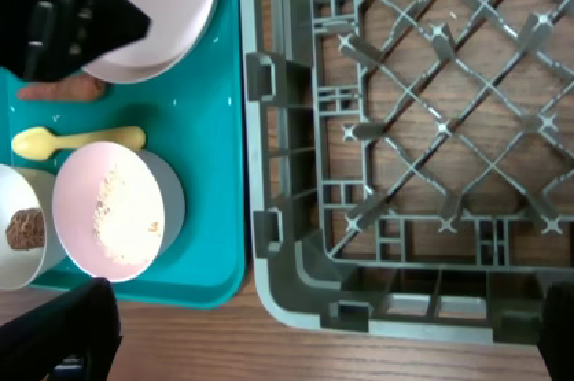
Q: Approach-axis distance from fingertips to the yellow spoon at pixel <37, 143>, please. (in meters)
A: Approx. 0.322 m.
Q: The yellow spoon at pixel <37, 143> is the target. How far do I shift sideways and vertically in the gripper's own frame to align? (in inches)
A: 11.4 in to the left and 4.4 in down.
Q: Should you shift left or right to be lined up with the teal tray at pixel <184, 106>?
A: Left.
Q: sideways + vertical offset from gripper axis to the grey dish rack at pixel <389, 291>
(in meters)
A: 0.039 m to the right and 0.140 m down.
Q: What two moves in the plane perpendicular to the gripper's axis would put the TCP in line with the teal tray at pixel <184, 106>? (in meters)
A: 0.130 m to the left and 0.066 m down.
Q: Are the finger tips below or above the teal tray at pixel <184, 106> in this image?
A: Below.
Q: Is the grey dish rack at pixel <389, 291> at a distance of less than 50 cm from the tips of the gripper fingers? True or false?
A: True.
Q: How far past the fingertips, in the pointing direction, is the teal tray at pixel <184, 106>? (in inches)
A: Approx. 11.9 in.
